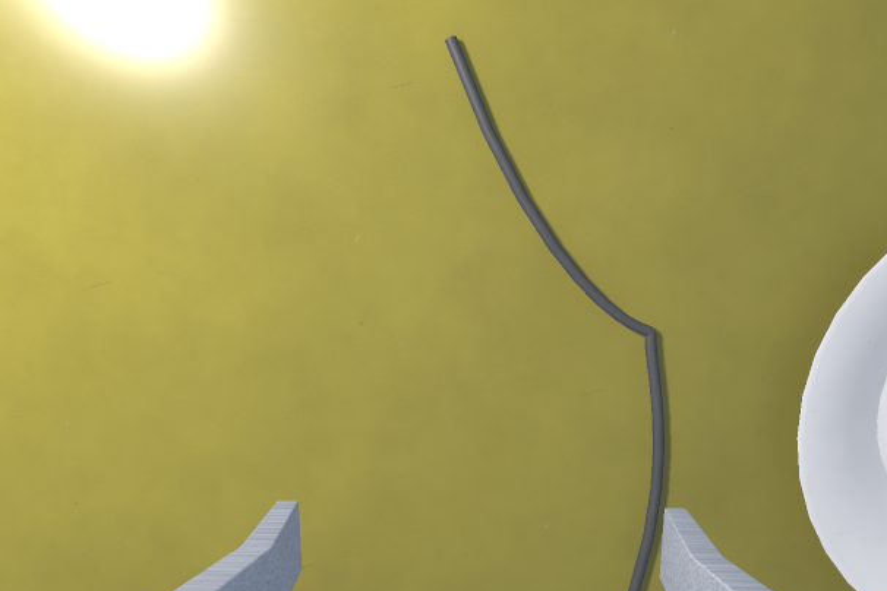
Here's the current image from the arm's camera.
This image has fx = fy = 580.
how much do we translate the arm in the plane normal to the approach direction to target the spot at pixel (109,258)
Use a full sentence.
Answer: The offset is 6.8 inches to the left and 2.4 inches up.
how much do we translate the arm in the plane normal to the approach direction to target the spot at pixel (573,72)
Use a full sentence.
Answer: The offset is 1.6 inches to the right and 5.6 inches up.
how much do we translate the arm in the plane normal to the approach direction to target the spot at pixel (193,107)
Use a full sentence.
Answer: The offset is 5.1 inches to the left and 5.0 inches up.
